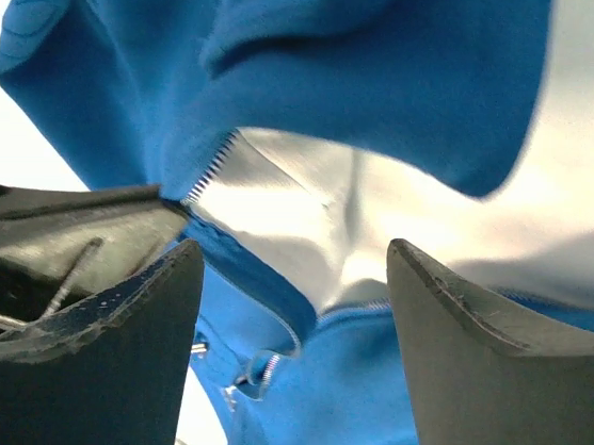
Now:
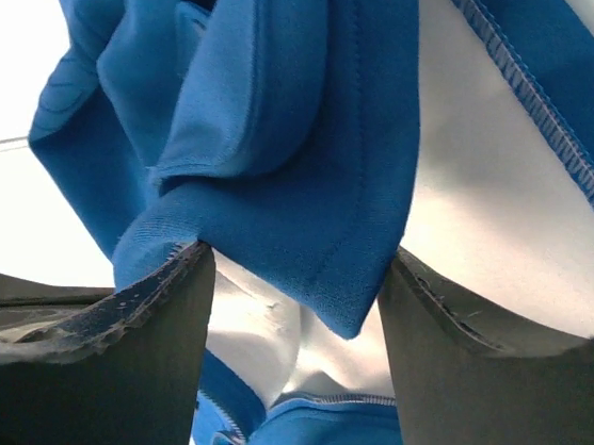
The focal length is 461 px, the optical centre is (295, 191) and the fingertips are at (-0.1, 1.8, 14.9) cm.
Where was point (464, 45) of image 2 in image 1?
out of view
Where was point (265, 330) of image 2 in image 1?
[316, 232]
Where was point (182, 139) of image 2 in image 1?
out of view
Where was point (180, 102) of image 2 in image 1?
out of view
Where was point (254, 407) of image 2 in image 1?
[306, 312]
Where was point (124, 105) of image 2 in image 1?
[114, 16]
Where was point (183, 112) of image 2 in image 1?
out of view
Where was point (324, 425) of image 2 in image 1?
[373, 331]
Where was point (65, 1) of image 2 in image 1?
out of view
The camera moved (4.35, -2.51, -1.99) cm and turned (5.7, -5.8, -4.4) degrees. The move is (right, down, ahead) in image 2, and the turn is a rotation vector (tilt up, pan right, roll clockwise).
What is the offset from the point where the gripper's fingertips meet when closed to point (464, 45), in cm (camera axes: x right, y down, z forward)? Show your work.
Match in image 1: out of view, so can't triangulate
Depth ≈ 13.5 cm
Right of the camera = (x − centre x) × depth / focal length = (464 − 295) × 13.5 / 461 = 4.9 cm
Down from the camera = (y − centre y) × depth / focal length = (45 − 191) × 13.5 / 461 = -4.3 cm
From the fingertips = (right, down, depth) − fingertips = (4.9, -4.3, 13.5) − (-0.1, 1.8, 14.9) = (5.0, -6.1, -1.4) cm
Would closing now pinch that exact spot? no
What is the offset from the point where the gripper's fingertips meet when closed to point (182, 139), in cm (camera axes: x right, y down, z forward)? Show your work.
Match in image 1: out of view, so can't triangulate
Depth ≈ 15.5 cm
Right of the camera = (x − centre x) × depth / focal length = (182 − 295) × 15.5 / 461 = -3.8 cm
Down from the camera = (y − centre y) × depth / focal length = (139 − 191) × 15.5 / 461 = -1.7 cm
From the fingertips = (right, down, depth) − fingertips = (-3.8, -1.7, 15.5) − (-0.1, 1.8, 14.9) = (-3.7, -3.5, 0.6) cm
Would closing now pinch that exact spot? no
